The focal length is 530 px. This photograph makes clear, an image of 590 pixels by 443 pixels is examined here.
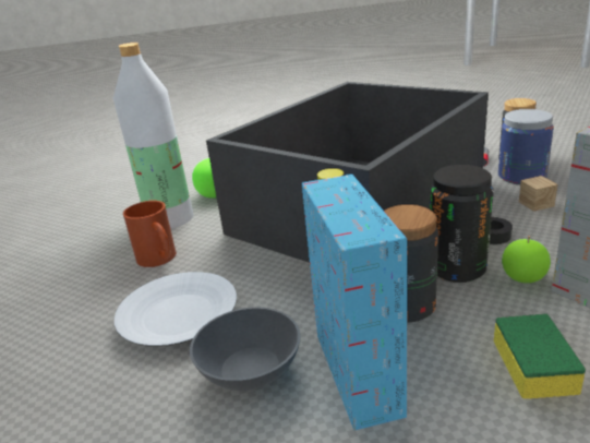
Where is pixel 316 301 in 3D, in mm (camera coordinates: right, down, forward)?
(25, 91, 595)

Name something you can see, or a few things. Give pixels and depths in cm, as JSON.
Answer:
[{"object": "box", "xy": [359, 298], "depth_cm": 44.1}, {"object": "bottle", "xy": [151, 136], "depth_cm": 87.4}, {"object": "plate", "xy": [173, 308], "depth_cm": 72.1}, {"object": "block", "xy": [538, 193], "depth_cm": 85.8}]

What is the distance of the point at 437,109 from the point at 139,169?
1.813 feet

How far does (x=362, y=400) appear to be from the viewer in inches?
19.46

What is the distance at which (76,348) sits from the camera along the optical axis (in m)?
0.671

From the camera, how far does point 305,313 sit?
68.7 cm

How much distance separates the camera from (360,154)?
3.741 feet

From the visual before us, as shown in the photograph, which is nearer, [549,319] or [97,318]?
[549,319]

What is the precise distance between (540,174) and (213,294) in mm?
630

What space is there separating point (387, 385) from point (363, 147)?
0.711m

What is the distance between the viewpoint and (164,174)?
0.907 m

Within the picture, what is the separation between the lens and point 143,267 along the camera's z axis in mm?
836

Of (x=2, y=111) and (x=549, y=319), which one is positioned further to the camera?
(x=2, y=111)

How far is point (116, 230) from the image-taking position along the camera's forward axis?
3.170 feet

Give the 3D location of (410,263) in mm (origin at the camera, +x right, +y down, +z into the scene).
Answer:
(133, 48, 603)

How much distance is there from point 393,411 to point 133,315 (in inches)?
14.65

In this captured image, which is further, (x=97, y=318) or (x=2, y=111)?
(x=2, y=111)

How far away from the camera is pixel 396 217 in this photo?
616 mm
